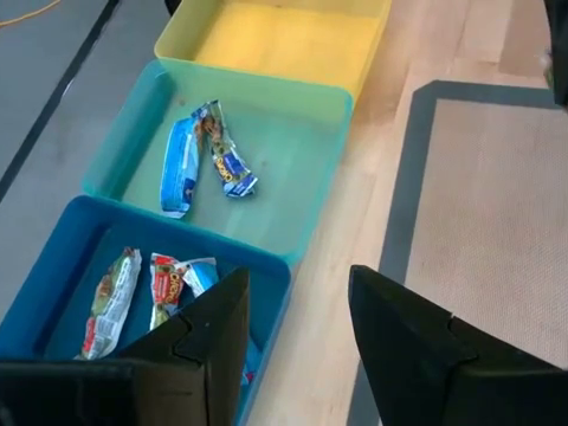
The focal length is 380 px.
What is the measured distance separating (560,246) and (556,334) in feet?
0.264

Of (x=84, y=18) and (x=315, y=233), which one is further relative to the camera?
(x=84, y=18)

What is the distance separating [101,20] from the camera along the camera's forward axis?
1957mm

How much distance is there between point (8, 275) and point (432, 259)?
1.628m

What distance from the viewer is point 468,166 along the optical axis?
41.4 centimetres

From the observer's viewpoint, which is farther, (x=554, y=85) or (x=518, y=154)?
(x=518, y=154)

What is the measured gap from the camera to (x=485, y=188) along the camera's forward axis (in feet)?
1.316

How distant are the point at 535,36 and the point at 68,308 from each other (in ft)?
2.028

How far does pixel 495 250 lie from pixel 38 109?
6.698ft

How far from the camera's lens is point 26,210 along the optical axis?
1.537m

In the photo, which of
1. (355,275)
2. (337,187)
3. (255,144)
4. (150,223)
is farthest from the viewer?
(255,144)

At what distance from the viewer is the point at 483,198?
0.398 meters

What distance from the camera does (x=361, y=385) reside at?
1.137 ft

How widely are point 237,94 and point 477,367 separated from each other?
1.452 feet

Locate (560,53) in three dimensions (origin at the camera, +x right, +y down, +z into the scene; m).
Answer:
(0.166, -0.096, 0.244)

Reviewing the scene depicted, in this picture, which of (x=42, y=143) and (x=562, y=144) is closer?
(x=562, y=144)

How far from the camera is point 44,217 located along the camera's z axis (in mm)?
1510

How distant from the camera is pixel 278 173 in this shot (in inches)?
17.42

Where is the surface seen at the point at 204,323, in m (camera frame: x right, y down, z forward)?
(-0.015, 0.020, 0.069)

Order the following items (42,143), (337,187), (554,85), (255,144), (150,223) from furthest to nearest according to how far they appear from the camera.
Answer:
1. (42,143)
2. (255,144)
3. (337,187)
4. (150,223)
5. (554,85)

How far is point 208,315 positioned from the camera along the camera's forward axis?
7.2 centimetres

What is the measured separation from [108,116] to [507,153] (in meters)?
1.668

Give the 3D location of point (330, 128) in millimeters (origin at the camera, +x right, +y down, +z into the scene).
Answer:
(52, -97, 448)
